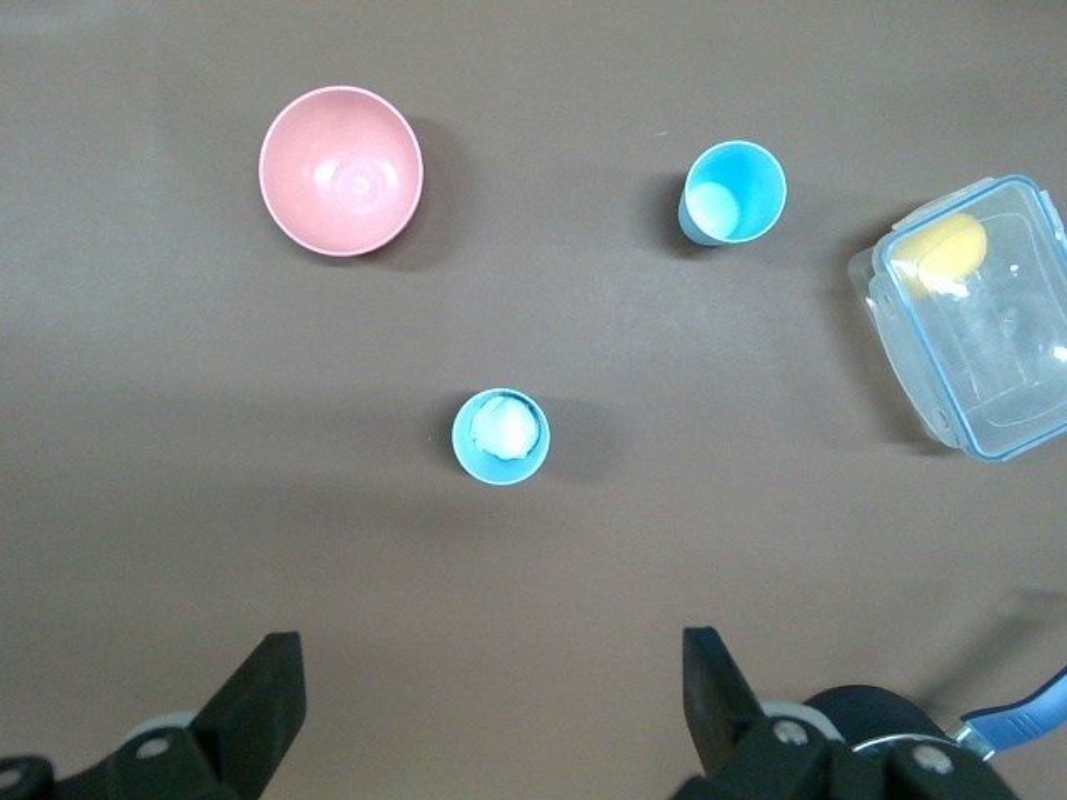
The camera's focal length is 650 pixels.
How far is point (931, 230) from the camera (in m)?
0.50
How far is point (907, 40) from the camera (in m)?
0.55
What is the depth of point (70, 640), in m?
0.62
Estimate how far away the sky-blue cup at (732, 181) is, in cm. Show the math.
Actual span: about 8.6 cm
Endpoints: (732, 142), (732, 242)
Span in the image = 242 - 142 = 100 px
Depth = focal length * actual span / span in the image = 650 * 8.6 / 100 = 55.9 cm
